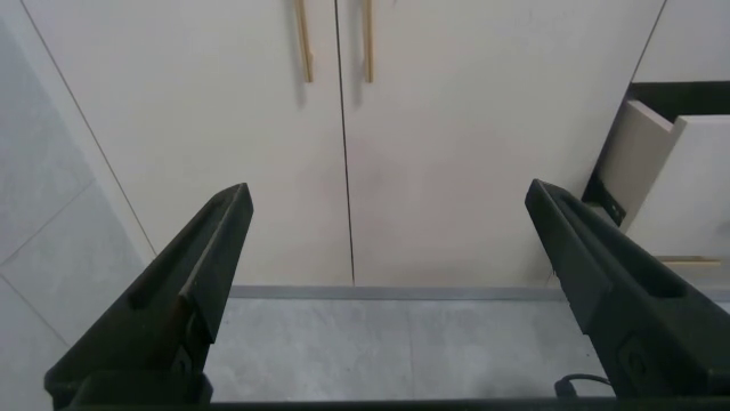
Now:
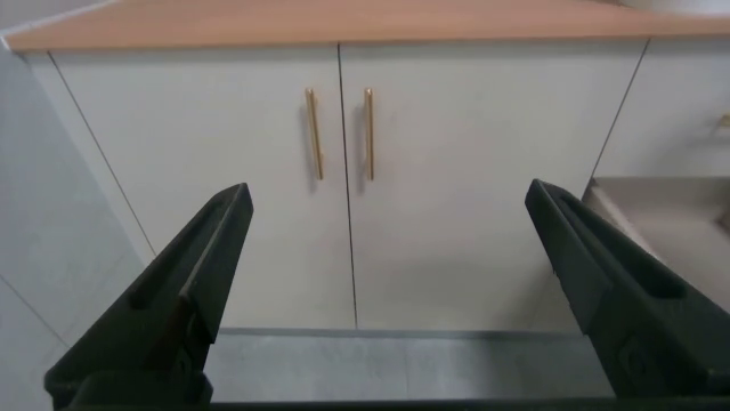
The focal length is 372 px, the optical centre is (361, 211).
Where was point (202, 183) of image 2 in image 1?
[172, 95]
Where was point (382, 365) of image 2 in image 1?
[383, 329]
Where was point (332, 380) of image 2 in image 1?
[327, 345]
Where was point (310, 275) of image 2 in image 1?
[301, 217]
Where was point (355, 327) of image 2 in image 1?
[352, 284]
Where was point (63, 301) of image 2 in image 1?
[3, 228]
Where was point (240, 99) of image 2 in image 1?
out of view
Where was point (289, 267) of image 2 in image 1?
[276, 206]
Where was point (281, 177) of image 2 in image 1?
[264, 85]
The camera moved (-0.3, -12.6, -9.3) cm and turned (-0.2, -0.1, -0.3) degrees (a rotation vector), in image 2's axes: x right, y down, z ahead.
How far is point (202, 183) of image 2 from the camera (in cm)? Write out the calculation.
Same point in image 1: (172, 95)
Lens distortion: small
With the camera's turn undone = (172, 95) rotated by (0.2, 0.1, 0.3) degrees = (173, 93)
Disparity in y = 93 - 183 = -90 px
Pixels from centre = 93 - 211 = -118 px
Depth = (focal length * move down - pixels from centre * move ahead) / disparity = (372 * (-12.6) - (-118) * (-9.3)) / (-90) = (-4687.2 - 1097.4) / (-90) = -5784.6 / (-90) = 64.3 cm
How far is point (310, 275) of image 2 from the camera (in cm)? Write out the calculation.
Same point in image 1: (301, 217)
Lens distortion: small
With the camera's turn undone = (301, 217) rotated by (0.2, 0.1, 0.3) degrees = (302, 215)
Disparity in y = 215 - 275 = -60 px
Pixels from centre = 215 - 211 = 4 px
Depth = (focal length * move down - pixels from centre * move ahead) / disparity = (372 * (-12.6) - 4 * (-9.3)) / (-60) = (-4687.2 - (-37.2)) / (-60) = -4650 / (-60) = 77.5 cm
